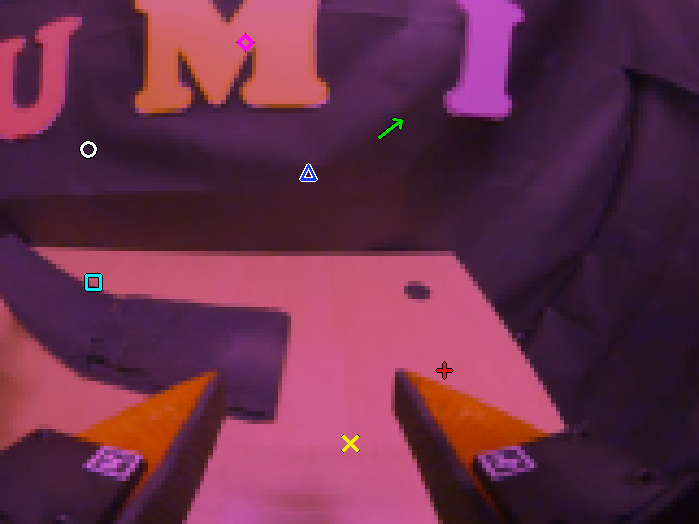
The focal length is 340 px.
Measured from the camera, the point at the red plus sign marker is 49.6 centimetres away.
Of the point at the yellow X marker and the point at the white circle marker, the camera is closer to the point at the yellow X marker.
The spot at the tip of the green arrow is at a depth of 58.6 centimetres.
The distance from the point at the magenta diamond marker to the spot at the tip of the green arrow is 33.7 centimetres.
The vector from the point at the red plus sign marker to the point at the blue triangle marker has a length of 47.6 centimetres.
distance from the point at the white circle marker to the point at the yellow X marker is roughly 78.6 centimetres
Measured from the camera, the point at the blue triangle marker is 62.8 centimetres away.
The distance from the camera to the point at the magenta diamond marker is 45.1 centimetres.
